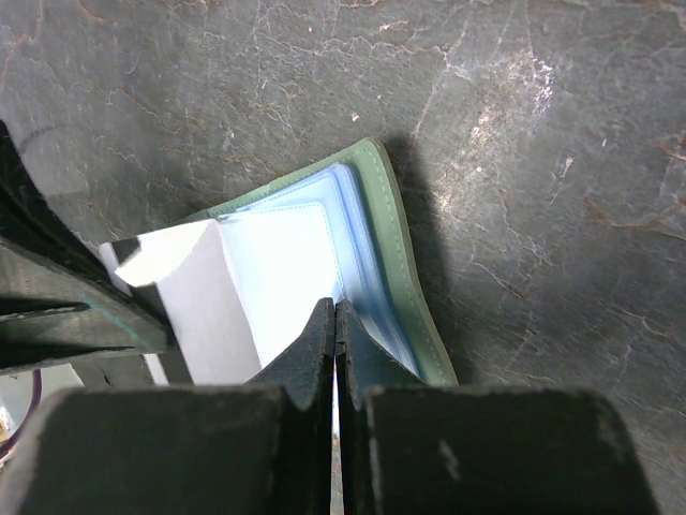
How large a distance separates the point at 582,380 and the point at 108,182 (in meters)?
0.267

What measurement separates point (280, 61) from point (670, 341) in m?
0.145

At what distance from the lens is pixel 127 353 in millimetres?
183

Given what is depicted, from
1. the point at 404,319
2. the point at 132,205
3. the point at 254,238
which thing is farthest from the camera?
the point at 132,205

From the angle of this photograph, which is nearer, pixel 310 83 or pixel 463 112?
pixel 463 112

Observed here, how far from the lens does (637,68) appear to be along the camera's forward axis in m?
0.090

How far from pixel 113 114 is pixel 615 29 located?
0.239 metres

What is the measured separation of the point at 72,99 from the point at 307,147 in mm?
200

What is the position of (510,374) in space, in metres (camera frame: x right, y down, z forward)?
(0.051, 0.035, 0.125)

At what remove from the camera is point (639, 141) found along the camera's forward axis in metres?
0.093

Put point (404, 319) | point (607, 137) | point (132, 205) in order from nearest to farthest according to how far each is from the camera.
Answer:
1. point (607, 137)
2. point (404, 319)
3. point (132, 205)

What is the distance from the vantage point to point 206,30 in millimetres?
171

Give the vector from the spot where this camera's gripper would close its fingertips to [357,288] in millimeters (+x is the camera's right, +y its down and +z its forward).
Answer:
(8, -8, -6)

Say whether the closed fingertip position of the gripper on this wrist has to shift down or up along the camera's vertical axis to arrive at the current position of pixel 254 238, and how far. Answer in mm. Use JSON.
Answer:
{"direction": "up", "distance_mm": 26}

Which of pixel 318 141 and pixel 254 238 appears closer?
pixel 318 141

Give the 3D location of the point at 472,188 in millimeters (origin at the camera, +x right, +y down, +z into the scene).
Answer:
(37, -20, 119)

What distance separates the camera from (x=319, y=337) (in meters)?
0.106

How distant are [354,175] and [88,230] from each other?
0.244 meters

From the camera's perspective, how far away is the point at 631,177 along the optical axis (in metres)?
0.095

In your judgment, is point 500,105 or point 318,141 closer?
point 500,105

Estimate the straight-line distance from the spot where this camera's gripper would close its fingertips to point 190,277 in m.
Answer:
0.071

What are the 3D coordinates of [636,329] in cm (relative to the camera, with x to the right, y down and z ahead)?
(7.3, 1.7, 10.2)

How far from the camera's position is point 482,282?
0.406 ft

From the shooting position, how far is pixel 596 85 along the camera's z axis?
9.5 centimetres

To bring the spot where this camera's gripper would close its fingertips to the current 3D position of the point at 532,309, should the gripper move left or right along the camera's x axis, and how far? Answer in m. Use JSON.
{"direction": "right", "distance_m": 0.055}

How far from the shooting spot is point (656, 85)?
8.9 centimetres
